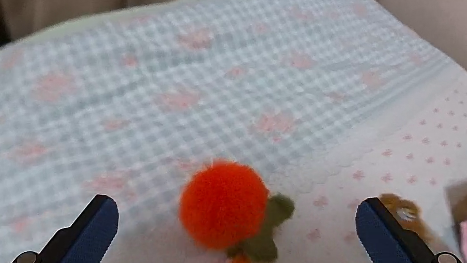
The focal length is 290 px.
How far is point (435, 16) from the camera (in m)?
0.669
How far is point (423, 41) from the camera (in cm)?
59.5
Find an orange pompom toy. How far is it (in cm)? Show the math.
Pixel: (223, 201)
Opposite edges: (185, 228), (262, 181)
Apparent size = √((262 - 185)² + (228 - 181)²) = 90 px
True size ≈ 7.2 cm
Distance = focal length · true size / apparent size = 290 · 7.2 / 90 = 23.2 cm
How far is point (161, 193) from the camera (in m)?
0.264
